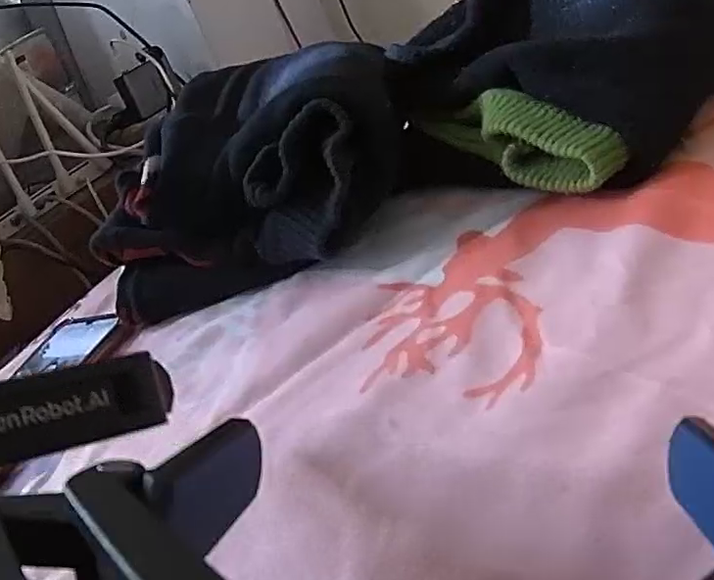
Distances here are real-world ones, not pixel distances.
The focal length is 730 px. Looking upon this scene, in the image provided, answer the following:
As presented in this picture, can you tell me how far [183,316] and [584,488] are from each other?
11.49 inches

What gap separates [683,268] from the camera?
254 millimetres

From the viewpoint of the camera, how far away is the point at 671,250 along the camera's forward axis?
0.268 m

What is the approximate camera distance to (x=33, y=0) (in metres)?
0.849

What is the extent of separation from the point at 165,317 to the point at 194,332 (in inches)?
0.90

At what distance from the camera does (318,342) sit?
336mm

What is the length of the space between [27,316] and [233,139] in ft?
1.346

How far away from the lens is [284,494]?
250 mm

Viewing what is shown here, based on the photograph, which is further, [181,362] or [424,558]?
[181,362]

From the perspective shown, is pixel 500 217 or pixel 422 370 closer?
pixel 422 370

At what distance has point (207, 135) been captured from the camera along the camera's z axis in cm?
39.5

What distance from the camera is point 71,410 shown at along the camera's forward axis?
0.196 m

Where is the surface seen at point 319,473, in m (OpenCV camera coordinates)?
(-0.014, 0.064, 0.251)

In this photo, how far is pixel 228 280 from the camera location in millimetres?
411

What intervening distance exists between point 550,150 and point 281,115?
0.439 feet

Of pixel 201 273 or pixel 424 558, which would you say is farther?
pixel 201 273

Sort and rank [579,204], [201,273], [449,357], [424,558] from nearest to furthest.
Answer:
1. [424,558]
2. [449,357]
3. [579,204]
4. [201,273]

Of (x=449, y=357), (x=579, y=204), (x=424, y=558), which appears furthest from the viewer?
(x=579, y=204)

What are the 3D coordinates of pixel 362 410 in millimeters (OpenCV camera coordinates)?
(2, 45, 274)

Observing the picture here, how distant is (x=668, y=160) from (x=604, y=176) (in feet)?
0.149

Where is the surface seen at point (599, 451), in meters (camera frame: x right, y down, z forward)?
(0.069, 0.047, 0.199)

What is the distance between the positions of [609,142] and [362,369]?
0.154 m

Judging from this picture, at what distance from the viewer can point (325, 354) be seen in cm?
32.2
